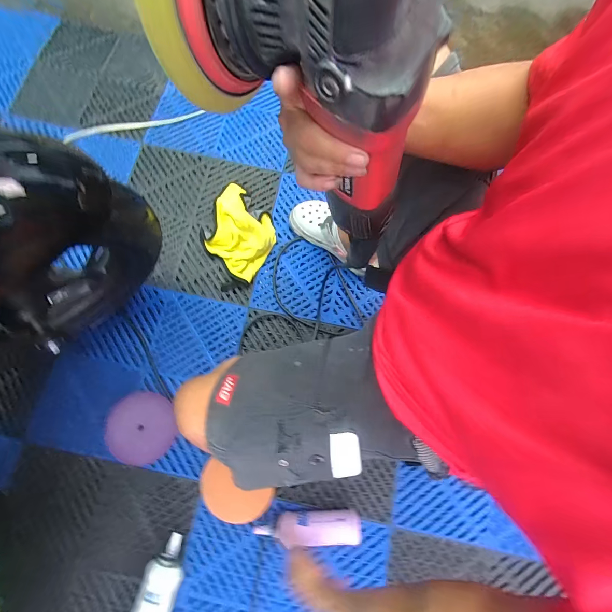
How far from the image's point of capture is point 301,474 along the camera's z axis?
0.393 m

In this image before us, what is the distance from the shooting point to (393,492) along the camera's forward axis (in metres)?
0.674

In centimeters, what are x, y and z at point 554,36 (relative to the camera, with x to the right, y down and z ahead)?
(84.6, -92.6, 120.5)

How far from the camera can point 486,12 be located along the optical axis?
4.102ft

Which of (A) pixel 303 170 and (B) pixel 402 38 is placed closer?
(B) pixel 402 38

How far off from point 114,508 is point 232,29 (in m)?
0.809

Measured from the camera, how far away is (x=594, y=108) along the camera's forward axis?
0.183 m

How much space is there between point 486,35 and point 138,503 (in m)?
1.746

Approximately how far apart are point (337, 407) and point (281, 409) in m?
0.072

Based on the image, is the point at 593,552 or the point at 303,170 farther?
the point at 303,170

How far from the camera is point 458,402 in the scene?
229 millimetres

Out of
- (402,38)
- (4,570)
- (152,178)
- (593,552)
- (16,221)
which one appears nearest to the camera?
(593,552)

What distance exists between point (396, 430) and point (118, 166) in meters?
0.973

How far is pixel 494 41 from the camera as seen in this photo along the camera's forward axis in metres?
1.178

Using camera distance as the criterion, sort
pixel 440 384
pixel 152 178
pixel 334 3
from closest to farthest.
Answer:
pixel 334 3
pixel 440 384
pixel 152 178

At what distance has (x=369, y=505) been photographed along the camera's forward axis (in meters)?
0.656

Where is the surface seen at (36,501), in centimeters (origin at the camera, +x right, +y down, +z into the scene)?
(-55.0, 39.8, 55.4)

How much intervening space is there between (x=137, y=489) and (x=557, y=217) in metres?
0.804

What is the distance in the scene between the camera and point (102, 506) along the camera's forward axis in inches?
23.30

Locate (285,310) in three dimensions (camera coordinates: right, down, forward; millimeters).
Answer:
(-59, 15, 776)

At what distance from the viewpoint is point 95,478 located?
0.601m

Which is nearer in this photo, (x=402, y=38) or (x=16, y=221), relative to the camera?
(x=402, y=38)

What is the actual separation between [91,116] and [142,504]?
1.035m
